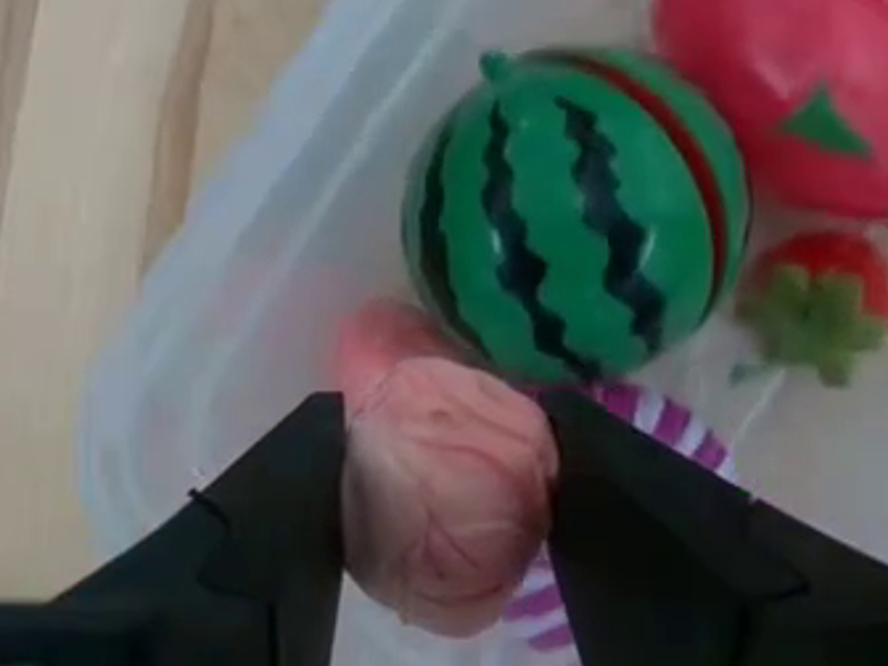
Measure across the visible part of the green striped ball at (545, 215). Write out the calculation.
True span ≈ 5.9 cm
Opposite edges: (403, 215), (749, 215)
Span in the image = 749 - 403 = 346 px
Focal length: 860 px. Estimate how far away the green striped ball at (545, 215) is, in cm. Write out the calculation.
Distance = focal length · true span / span in the image = 860 · 5.9 / 346 = 14.7 cm
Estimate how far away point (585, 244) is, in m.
0.14
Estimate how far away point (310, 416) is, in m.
0.10
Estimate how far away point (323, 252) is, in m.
0.20
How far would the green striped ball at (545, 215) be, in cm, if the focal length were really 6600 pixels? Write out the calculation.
Distance = focal length · true span / span in the image = 6600 · 5.9 / 346 = 112.5 cm
